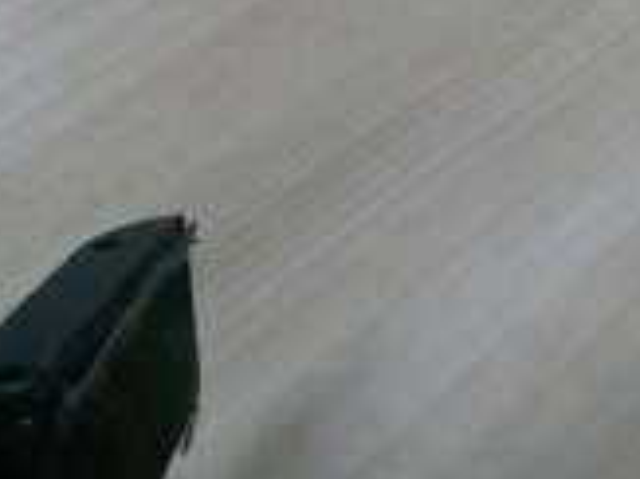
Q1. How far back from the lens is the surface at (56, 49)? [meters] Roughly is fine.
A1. Close to 0.16 m.

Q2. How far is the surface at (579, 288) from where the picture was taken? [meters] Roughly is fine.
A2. Roughly 0.12 m.

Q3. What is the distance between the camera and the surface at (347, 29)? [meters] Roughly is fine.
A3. About 0.16 m.

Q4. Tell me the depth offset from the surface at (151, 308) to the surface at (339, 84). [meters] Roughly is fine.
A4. Close to 0.06 m.

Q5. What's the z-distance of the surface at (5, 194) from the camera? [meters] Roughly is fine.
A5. The camera is 0.15 m from the surface at (5, 194).

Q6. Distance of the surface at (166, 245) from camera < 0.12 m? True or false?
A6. True.

